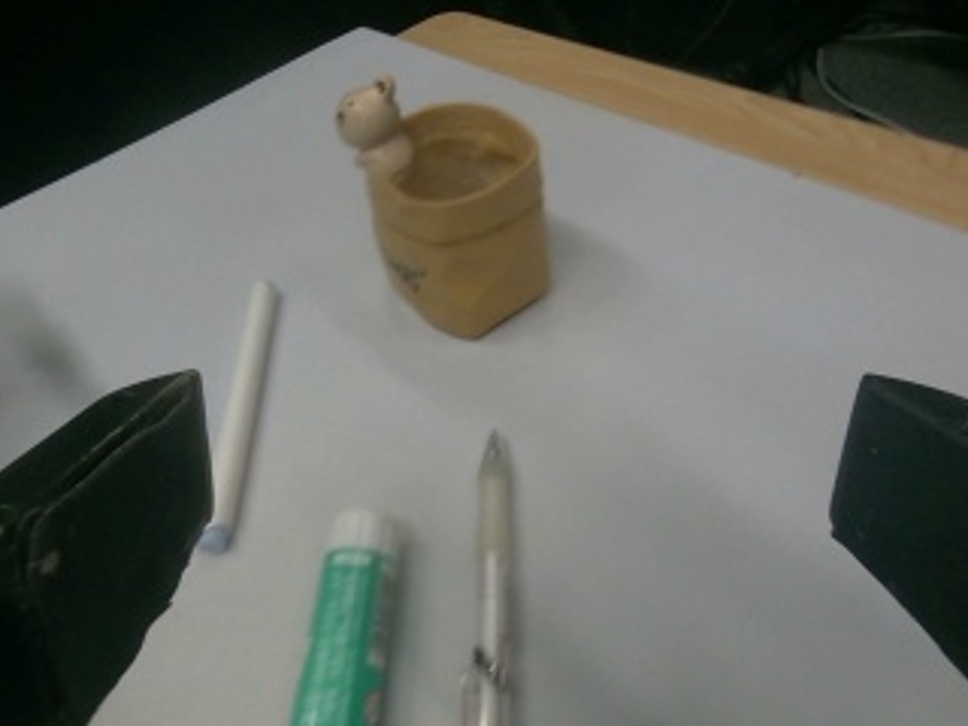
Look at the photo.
How wide does the tan pouch-shaped holder measure?
=> 2.9 inches
From where this photo was taken, how far away is the white stick at (240, 409)?
=> 11.2 inches
For this image, determine the depth of the pen.
=> 9.0 inches
please estimate depth for the glue stick at (346, 642)
=> 7.7 inches
